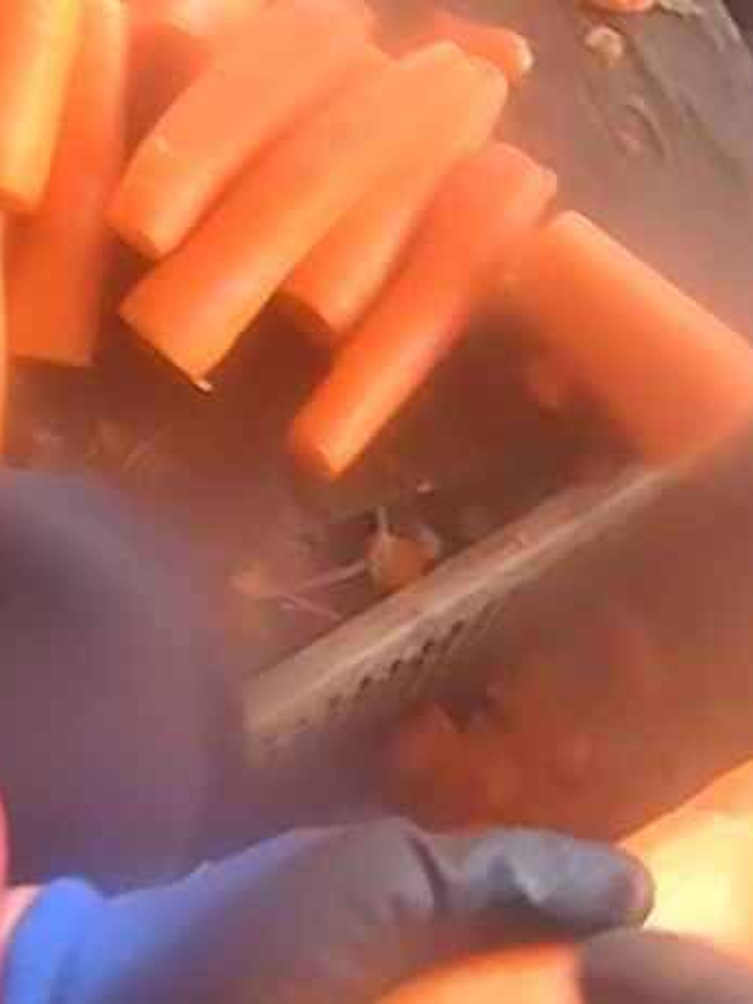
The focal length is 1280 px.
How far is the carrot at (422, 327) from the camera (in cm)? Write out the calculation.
Opposite edges: (525, 154), (311, 466)
Actual span: about 15.7 cm
Span in the image = sqrt((525 - 311)^2 + (466 - 154)^2) = 378 px
Distance = focal length * actual span / span in the image = 1280 * 15.7 / 378 = 53.2 cm
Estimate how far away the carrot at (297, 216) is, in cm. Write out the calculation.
Opposite edges: (153, 347), (455, 45)
Actual span: about 17.1 cm
Span in the image = sqrt((455 - 153)^2 + (347 - 45)^2) = 427 px
Distance = focal length * actual span / span in the image = 1280 * 17.1 / 427 = 51.3 cm
